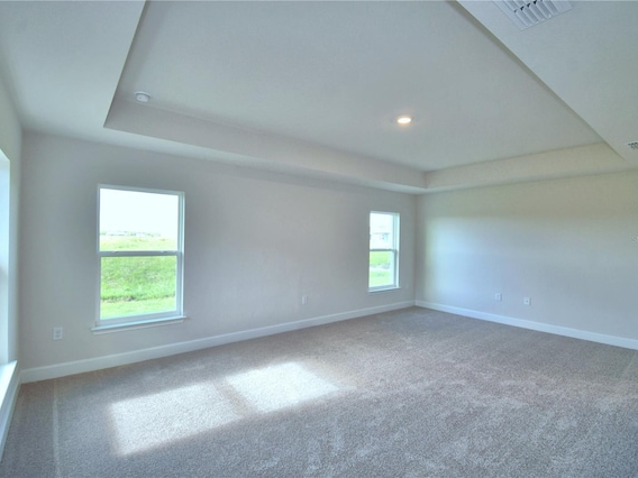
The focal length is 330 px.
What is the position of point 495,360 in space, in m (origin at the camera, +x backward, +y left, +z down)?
(-3.75, -1.99, 1.37)

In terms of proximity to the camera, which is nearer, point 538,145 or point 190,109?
point 190,109

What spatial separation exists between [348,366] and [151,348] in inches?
85.3

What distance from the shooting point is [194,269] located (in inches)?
153

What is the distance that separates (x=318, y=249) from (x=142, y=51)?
3.49 metres

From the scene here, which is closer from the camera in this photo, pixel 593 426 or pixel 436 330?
pixel 593 426

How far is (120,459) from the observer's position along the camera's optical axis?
78.0 inches

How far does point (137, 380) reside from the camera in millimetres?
3037

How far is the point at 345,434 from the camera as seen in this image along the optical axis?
2.28m

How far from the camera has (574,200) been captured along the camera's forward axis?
15.5ft

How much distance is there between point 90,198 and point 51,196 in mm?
308

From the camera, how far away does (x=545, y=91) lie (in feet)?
8.67

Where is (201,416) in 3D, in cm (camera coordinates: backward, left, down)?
(-247, 89, 134)

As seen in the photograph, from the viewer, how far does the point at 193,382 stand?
3042 mm

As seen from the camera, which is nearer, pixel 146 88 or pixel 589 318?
pixel 146 88

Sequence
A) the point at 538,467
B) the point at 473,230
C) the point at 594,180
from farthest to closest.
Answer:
1. the point at 473,230
2. the point at 594,180
3. the point at 538,467

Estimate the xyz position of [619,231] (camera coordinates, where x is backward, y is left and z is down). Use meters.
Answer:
(-4.37, -3.91, -0.10)

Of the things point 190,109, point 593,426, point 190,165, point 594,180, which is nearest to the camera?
point 593,426

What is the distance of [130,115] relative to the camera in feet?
9.66

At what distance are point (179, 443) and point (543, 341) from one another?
4545 mm

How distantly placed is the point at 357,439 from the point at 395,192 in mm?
4721

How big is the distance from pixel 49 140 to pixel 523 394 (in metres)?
4.91

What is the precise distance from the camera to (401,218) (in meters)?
6.42
